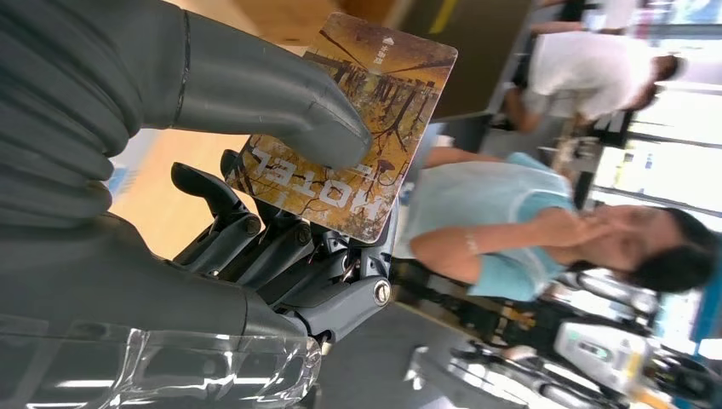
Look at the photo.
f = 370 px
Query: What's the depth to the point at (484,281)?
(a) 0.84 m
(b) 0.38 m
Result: a
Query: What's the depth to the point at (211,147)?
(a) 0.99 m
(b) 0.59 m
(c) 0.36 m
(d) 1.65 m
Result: c
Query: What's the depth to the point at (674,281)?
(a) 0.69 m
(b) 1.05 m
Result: a
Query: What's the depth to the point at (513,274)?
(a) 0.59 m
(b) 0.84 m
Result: b
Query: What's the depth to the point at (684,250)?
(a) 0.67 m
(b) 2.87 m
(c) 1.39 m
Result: a
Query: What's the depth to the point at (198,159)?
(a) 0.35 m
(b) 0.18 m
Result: a
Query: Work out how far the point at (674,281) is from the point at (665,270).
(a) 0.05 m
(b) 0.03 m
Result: b
